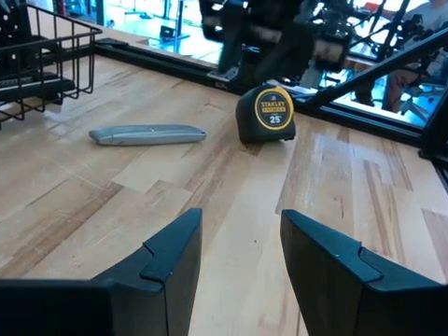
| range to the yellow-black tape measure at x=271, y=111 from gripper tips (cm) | 34.5 |
